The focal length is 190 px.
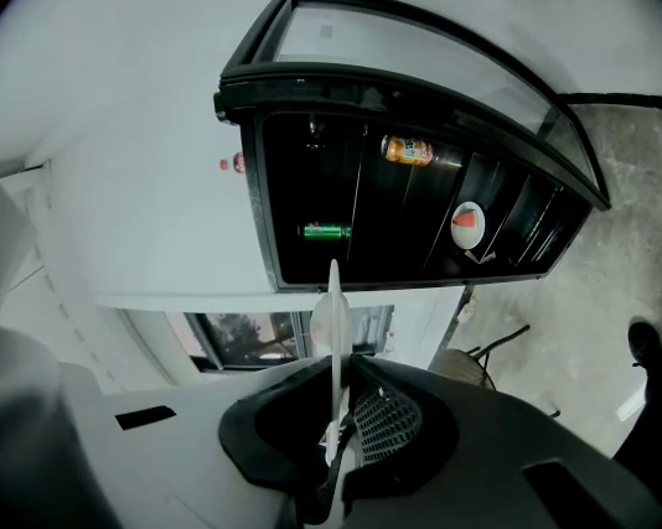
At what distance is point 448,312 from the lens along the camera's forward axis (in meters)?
1.005

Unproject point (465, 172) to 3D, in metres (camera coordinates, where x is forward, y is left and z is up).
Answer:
(0.478, -0.422, 0.295)

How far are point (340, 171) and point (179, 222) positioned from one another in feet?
2.123

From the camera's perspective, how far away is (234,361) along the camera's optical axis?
1.430 m

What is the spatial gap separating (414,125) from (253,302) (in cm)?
86.5

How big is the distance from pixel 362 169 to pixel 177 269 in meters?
0.874

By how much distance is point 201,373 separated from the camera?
4.540 ft

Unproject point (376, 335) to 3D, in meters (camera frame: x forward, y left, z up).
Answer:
(1.525, -0.386, -0.611)

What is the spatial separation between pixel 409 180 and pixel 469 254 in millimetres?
289

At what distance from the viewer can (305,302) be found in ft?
2.794

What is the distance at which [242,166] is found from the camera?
1.396ft

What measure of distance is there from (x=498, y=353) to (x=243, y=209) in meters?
1.348

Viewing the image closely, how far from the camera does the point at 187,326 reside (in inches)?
47.36

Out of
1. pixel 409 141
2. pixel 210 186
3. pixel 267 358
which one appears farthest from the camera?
pixel 267 358

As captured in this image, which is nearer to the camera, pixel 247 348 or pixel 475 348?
pixel 475 348

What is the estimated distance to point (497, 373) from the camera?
2.227ft

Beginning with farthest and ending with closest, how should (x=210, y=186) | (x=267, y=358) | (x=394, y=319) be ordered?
(x=267, y=358) > (x=394, y=319) > (x=210, y=186)

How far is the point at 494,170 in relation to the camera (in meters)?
0.481

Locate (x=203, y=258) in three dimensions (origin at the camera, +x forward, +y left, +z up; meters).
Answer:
(0.720, 0.541, 0.028)

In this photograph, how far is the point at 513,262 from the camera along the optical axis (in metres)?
0.480

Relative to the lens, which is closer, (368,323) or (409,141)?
(409,141)

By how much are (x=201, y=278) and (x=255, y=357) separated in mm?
980

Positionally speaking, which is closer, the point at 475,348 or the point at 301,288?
the point at 301,288
